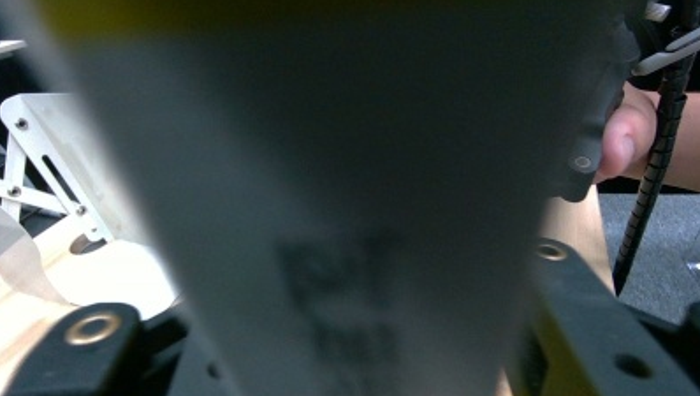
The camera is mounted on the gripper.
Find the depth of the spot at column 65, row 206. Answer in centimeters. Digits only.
37.7
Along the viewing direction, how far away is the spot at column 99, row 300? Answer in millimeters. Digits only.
349
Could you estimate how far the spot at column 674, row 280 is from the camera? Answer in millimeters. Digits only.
1058
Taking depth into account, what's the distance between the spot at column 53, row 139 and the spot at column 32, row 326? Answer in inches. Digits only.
6.6
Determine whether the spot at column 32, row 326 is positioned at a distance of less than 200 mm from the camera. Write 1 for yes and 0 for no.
0
